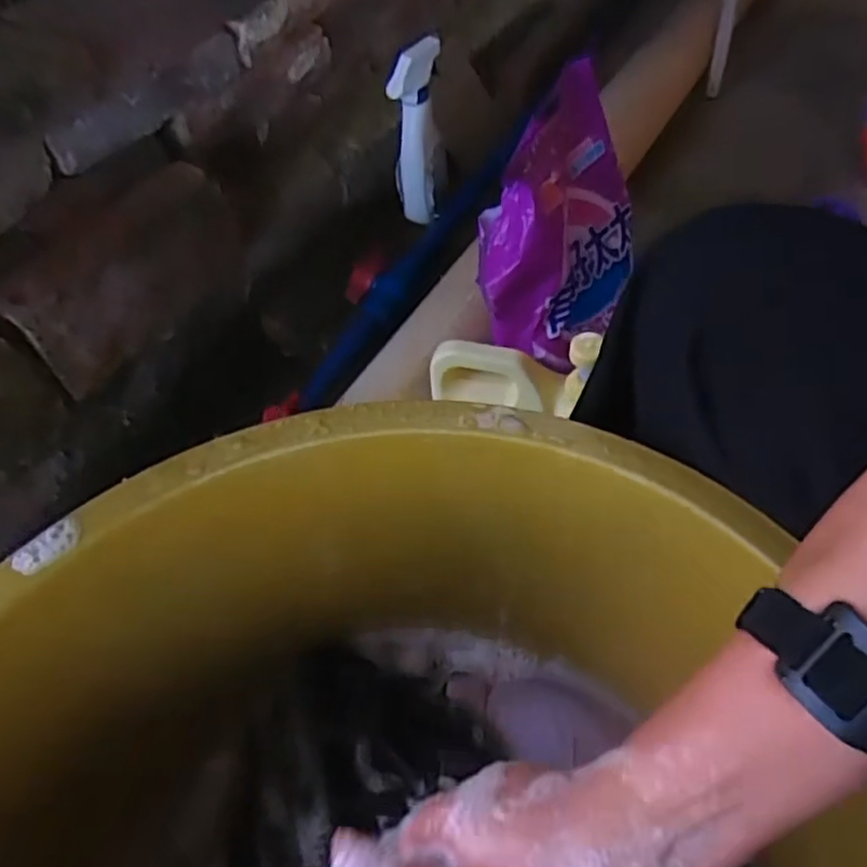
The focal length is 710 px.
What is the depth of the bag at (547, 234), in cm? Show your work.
Opposite edges: (568, 64), (566, 371)
Actual size ≈ 30.6 cm
Apparent size = √((568 - 566)² + (371 - 64)²) = 307 px
Depth = focal length · actual size / apparent size = 710 · 30.6 / 307 = 70.8 cm
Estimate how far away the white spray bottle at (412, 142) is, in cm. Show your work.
Opposite edges: (422, 38), (417, 224)
Actual size ≈ 22.8 cm
Apparent size = √((422 - 417)² + (224 - 38)²) = 186 px
Depth = focal length · actual size / apparent size = 710 · 22.8 / 186 = 87.0 cm
